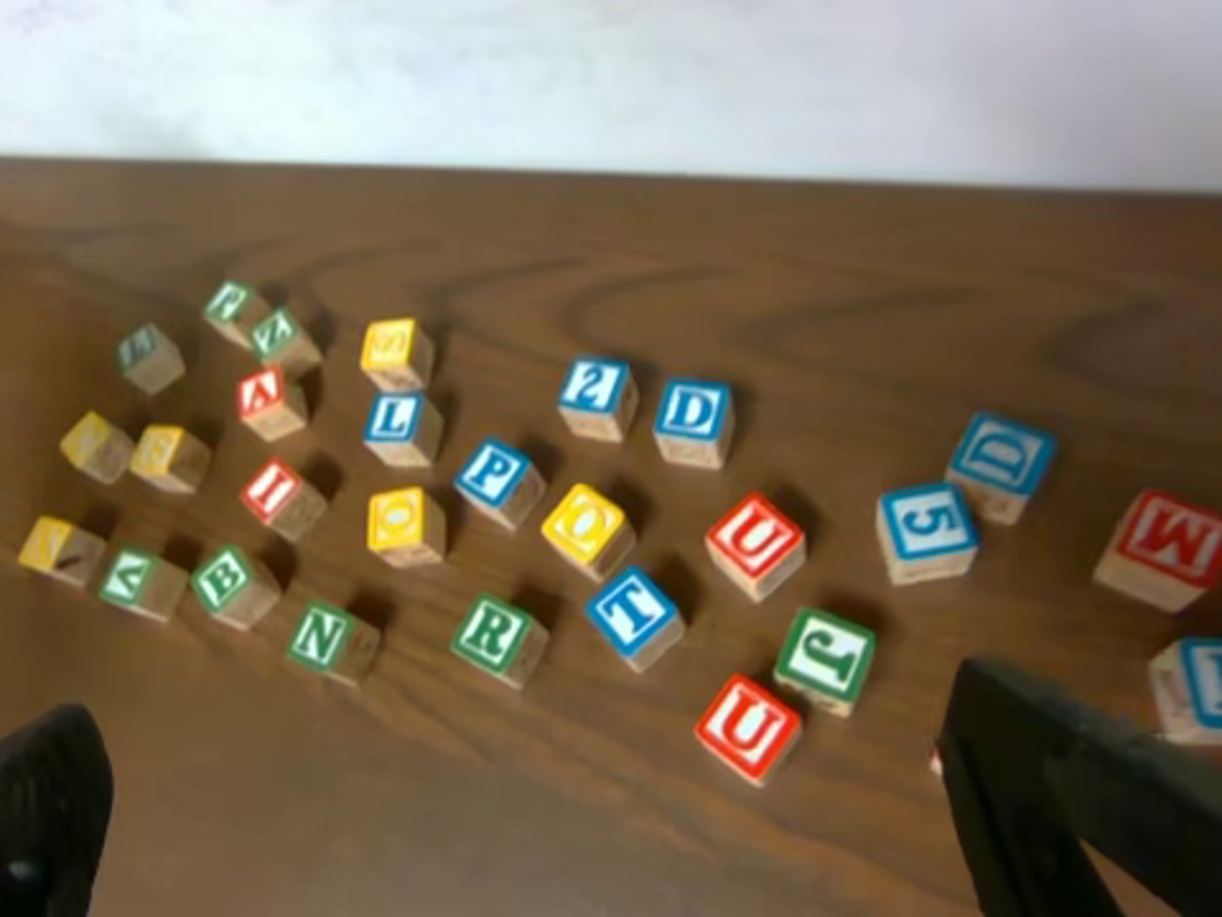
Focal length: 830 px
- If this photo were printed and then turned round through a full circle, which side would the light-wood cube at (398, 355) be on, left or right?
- left
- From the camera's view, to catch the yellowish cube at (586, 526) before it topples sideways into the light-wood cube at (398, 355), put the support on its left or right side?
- left
